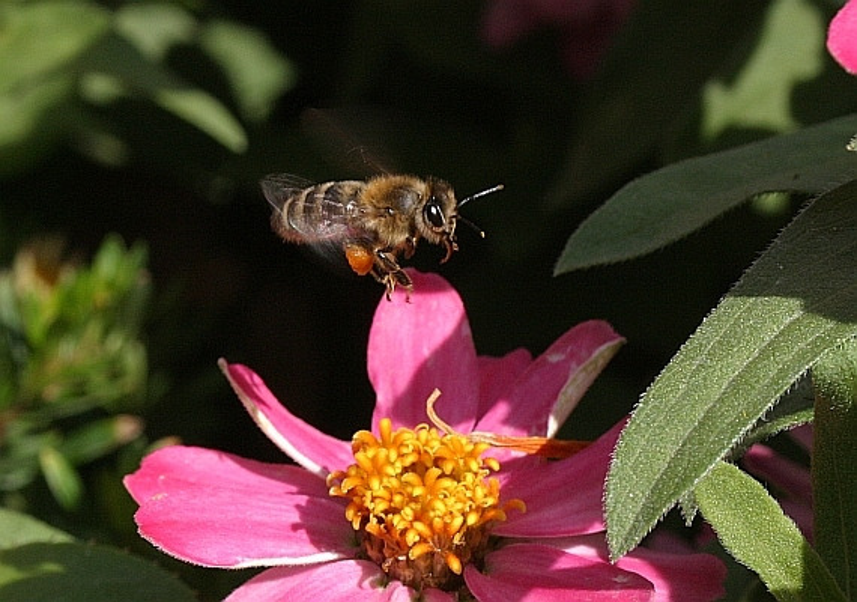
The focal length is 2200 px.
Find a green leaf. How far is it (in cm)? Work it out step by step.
Pixel: (738, 364)
Edge pixels: (609, 542), (856, 181)
Size in the image = √((856 - 609)² + (542 - 181)²) = 437 px
Actual size ≈ 2.4 cm
Depth = focal length × actual size / size in the image = 2200 × 2.4 / 437 = 12.1 cm
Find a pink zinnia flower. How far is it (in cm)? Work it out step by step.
Pixel: (418, 480)
Edge pixels: (130, 489), (711, 557)
Size in the image = √((711 - 130)² + (557 - 489)²) = 585 px
Actual size ≈ 3.7 cm
Depth = focal length × actual size / size in the image = 2200 × 3.7 / 585 = 13.9 cm
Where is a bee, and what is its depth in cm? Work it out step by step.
Pixel: (370, 220)
Edge pixels: (274, 211), (475, 229)
Size in the image = √((475 - 274)² + (229 - 211)²) = 202 px
Actual size ≈ 1.5 cm
Depth = focal length × actual size / size in the image = 2200 × 1.5 / 202 = 16.3 cm
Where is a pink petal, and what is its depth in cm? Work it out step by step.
Pixel: (236, 509)
Edge pixels: (125, 485), (354, 536)
Size in the image = √((354 - 125)² + (536 - 485)²) = 235 px
Actual size ≈ 1.4 cm
Depth = focal length × actual size / size in the image = 2200 × 1.4 / 235 = 13.1 cm
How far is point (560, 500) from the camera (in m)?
0.136
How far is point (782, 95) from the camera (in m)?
0.171
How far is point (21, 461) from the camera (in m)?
0.173
